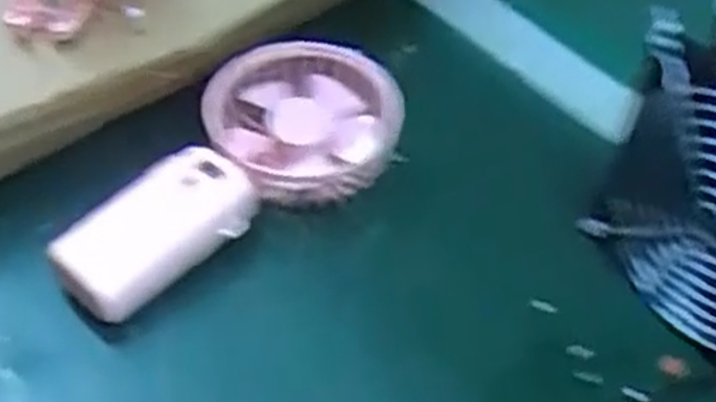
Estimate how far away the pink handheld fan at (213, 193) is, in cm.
48.7
